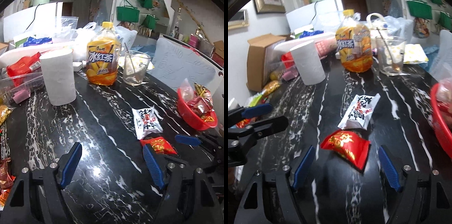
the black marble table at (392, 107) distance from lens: 0.191 m
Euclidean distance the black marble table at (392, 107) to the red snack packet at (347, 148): 0.128 m
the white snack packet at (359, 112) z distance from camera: 0.159 m
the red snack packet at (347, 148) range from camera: 0.124 m
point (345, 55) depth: 0.280 m
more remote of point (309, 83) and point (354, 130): Point (309, 83)
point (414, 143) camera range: 0.132 m
